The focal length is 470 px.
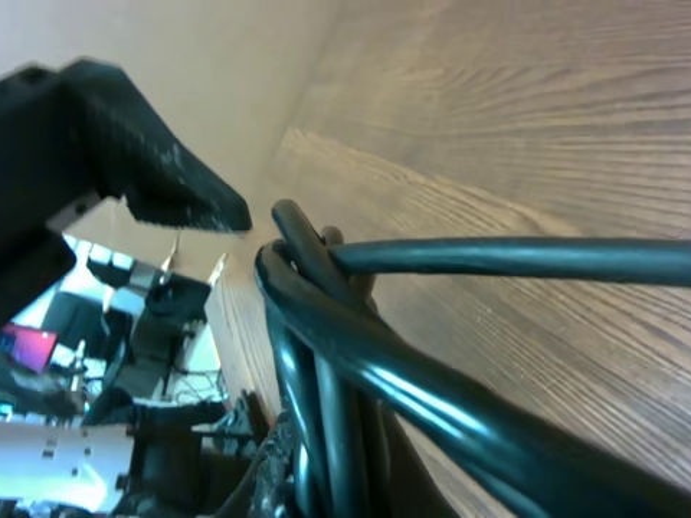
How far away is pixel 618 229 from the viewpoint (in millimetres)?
295

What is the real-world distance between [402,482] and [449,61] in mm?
545

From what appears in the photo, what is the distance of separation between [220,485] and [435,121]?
44.7 cm

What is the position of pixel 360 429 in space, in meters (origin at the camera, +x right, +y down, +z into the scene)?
(0.002, 0.025, 0.068)

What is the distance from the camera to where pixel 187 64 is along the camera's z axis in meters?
0.86

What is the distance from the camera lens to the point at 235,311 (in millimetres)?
846

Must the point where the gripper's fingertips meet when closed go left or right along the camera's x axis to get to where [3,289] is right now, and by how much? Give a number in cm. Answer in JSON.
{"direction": "left", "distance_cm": 12.9}

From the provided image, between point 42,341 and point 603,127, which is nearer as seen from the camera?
point 603,127

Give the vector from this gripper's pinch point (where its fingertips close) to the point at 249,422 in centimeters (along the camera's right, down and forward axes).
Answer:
(-12.3, 17.3, 50.2)

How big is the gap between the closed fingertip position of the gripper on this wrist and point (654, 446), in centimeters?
22.3

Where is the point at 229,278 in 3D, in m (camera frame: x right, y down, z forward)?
(-0.229, 0.039, 0.934)

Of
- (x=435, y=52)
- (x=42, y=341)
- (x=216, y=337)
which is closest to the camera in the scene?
(x=435, y=52)

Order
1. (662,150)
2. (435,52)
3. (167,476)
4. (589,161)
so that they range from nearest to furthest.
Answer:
1. (662,150)
2. (589,161)
3. (167,476)
4. (435,52)

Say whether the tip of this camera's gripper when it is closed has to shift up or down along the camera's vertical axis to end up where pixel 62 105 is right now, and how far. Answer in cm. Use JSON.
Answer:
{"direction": "up", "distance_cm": 9.1}

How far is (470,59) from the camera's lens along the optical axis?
0.50 meters

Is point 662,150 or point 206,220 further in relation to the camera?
point 662,150

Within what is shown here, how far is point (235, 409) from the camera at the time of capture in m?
0.65

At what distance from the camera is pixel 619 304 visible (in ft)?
0.91

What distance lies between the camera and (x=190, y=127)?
2.947ft

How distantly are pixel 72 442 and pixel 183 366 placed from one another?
3.58 meters

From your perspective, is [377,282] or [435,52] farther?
[435,52]

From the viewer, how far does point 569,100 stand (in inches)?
14.33

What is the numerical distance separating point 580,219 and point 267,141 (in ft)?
2.47

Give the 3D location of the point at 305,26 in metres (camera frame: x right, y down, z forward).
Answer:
(-0.078, -0.461, 0.923)

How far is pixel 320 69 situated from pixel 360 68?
0.19 meters

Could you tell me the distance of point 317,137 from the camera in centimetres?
80.3

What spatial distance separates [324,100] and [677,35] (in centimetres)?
60.2
